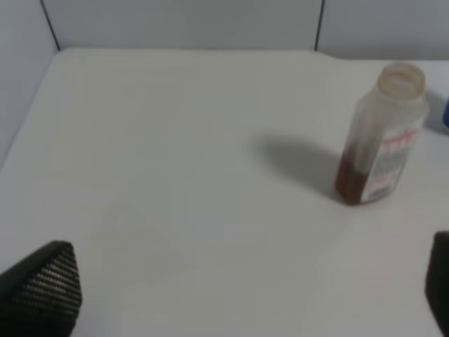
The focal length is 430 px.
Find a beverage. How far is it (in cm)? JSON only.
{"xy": [351, 179], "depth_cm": 41.4}
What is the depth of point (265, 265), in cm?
39.6
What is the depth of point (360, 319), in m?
0.361
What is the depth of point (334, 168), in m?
0.472
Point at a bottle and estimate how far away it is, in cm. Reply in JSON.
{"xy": [382, 137], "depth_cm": 36.1}
